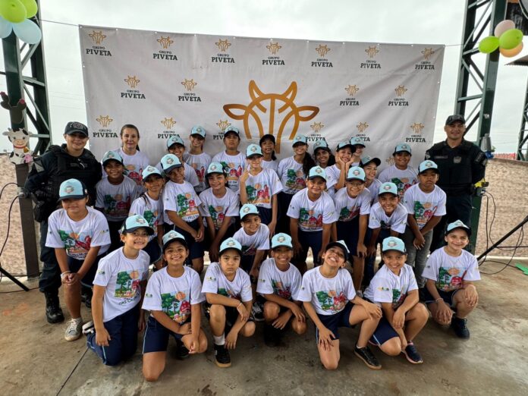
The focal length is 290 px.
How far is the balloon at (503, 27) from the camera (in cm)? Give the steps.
Edge pixels: (493, 33), (513, 22)
Actual size ≈ 32.6 cm
Size in the image = √((513 − 493)² + (33 − 22)²) = 23 px
Distance = focal length × actual size ÷ size in the image = 290 × 32.6 ÷ 23 = 411.0 cm
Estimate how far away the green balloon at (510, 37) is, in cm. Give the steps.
Edge pixels: (498, 38), (522, 38)
Actual size ≈ 33.4 cm
Size in the image = 522 − 498 = 24 px
Distance = focal length × actual size ÷ size in the image = 290 × 33.4 ÷ 24 = 403.6 cm
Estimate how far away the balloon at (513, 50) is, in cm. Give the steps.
Edge pixels: (500, 53), (523, 47)
Actual size ≈ 35.2 cm
Size in the image = √((523 − 500)² + (53 − 47)²) = 24 px
Distance = focal length × actual size ÷ size in the image = 290 × 35.2 ÷ 24 = 425.3 cm
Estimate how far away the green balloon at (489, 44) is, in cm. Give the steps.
Edge pixels: (478, 44), (499, 44)
Actual size ≈ 29.9 cm
Size in the image = 499 − 478 = 21 px
Distance = focal length × actual size ÷ size in the image = 290 × 29.9 ÷ 21 = 412.9 cm
